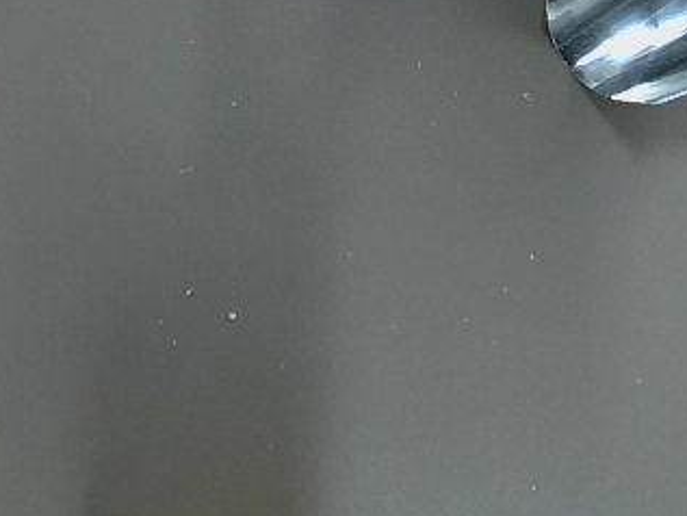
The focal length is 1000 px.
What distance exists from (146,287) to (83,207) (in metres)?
0.041

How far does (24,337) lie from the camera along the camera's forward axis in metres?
0.398

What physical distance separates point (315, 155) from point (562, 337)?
0.388 feet

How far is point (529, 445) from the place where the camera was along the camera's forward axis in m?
0.387

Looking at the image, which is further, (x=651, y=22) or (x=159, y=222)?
(x=159, y=222)

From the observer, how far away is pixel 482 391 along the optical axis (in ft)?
1.272

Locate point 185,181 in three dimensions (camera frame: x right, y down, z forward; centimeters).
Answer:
(-6.2, -3.0, 39.4)

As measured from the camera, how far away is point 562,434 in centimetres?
38.6

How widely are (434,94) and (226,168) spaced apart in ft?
0.284

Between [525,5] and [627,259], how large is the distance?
4.18 inches

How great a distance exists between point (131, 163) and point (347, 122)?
87mm

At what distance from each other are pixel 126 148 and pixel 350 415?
13.6 cm

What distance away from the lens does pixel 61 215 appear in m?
0.397

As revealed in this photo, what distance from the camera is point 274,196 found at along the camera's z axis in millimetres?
392

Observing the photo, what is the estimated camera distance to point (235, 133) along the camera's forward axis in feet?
1.289

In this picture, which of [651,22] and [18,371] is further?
[18,371]

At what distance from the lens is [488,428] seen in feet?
1.272

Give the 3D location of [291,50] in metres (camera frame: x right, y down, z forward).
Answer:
(-0.021, -0.082, 0.391)

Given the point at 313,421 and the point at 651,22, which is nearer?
the point at 651,22

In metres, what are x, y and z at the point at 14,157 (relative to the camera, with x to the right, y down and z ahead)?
(-0.131, -0.040, 0.398)

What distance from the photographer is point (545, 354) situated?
1.267ft
